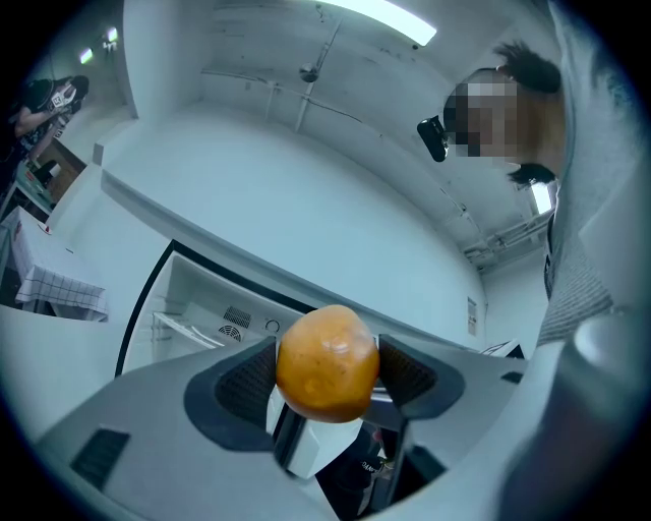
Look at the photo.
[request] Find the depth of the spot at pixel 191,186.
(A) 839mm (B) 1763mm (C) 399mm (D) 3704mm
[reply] (A) 839mm
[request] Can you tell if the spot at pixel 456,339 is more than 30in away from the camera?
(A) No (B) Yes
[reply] (B) Yes
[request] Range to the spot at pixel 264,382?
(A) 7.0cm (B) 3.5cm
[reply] (A) 7.0cm
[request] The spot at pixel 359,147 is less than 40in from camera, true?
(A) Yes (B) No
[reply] (B) No
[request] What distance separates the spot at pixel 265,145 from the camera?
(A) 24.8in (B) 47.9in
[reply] (B) 47.9in
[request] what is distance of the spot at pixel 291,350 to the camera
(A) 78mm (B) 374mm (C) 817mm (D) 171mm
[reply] (A) 78mm
